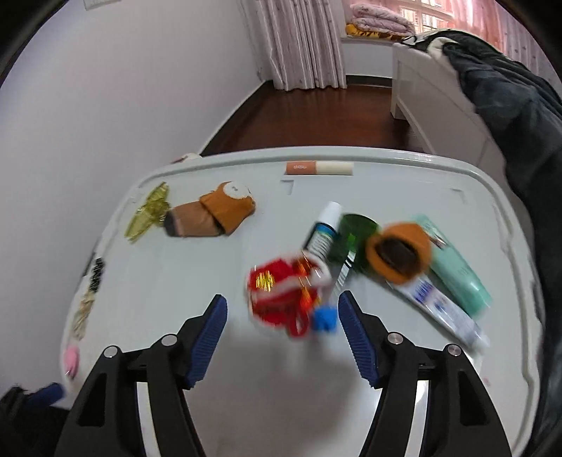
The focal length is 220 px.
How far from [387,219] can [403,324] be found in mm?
108

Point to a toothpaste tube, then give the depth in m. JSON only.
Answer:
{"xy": [439, 309], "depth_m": 0.138}

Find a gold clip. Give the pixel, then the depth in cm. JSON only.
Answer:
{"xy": [148, 211], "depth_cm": 25.9}

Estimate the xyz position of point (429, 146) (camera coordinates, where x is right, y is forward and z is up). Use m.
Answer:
(0.513, 0.577, 0.341)

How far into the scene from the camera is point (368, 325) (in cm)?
8.3

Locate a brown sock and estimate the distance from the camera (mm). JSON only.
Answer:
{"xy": [208, 218], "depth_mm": 225}

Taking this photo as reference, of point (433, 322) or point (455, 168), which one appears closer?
point (433, 322)

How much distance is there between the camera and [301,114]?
1.177 meters

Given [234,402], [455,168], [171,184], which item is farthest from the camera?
[171,184]

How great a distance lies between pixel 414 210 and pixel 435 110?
592 mm

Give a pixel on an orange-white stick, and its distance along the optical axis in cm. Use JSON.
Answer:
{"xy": [318, 168], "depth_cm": 25.0}

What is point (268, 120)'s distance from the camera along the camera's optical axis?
3.905ft

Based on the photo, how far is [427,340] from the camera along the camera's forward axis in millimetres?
136

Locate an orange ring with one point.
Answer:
[399,255]

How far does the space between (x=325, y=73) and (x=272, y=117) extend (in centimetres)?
64.8

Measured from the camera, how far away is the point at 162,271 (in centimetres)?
22.5

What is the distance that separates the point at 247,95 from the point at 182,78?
704 mm

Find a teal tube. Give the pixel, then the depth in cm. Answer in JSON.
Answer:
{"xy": [457, 271], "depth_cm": 13.9}

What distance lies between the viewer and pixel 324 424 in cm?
11.8

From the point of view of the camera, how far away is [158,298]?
205 millimetres

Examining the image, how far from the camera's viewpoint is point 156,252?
9.56 inches

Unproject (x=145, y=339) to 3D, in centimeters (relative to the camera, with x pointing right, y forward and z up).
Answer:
(-14.6, 17.9, -10.2)

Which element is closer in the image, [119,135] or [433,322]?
[433,322]
